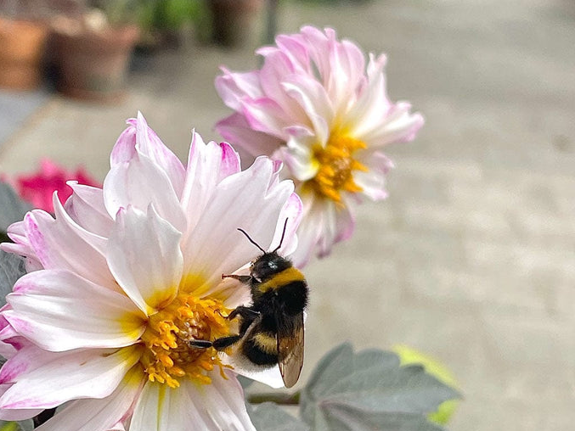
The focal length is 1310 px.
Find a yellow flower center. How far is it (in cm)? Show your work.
Location: (177, 338)
Endpoints: (152, 381), (212, 299)
Size in the image = √((212 - 152)² + (381 - 299)²) = 102 px
Real size ≈ 1.7 cm
Distance = focal length · real size / size in the image = 1310 · 1.7 / 102 = 21.8 cm
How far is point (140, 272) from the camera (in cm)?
20.2
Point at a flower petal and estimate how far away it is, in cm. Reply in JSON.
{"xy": [62, 376], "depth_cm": 19.7}
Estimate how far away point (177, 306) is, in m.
0.215
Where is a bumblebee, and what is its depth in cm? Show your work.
Location: (269, 316)
Endpoints: (267, 367), (283, 230)
Size in the image = √((283 - 267)² + (367 - 230)²) = 138 px
Real size ≈ 2.4 cm
Distance = focal length · real size / size in the image = 1310 · 2.4 / 138 = 22.8 cm
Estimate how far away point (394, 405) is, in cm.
29.9
